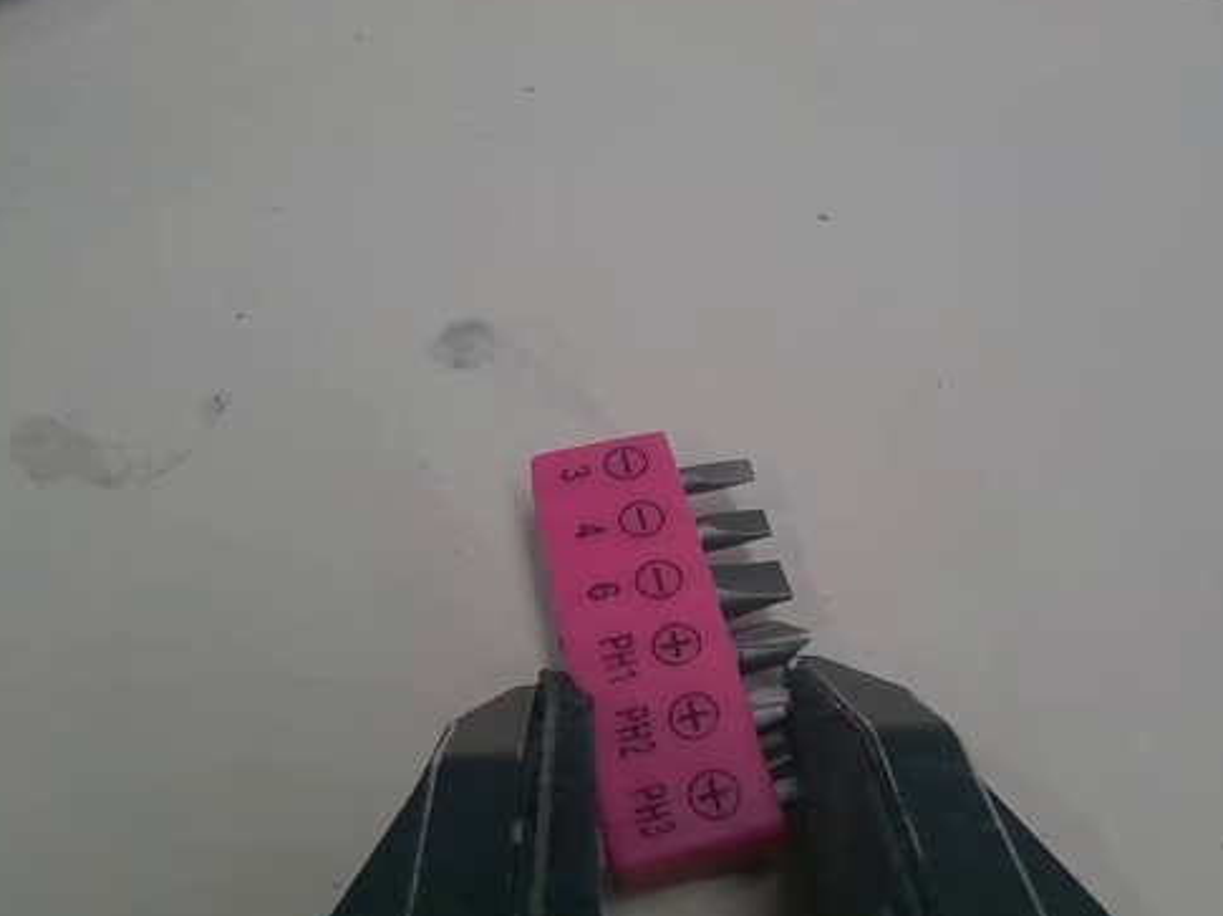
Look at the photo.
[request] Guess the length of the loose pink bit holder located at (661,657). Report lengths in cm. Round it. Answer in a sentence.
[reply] The actual length of the loose pink bit holder located at (661,657) is close to 5 centimetres.
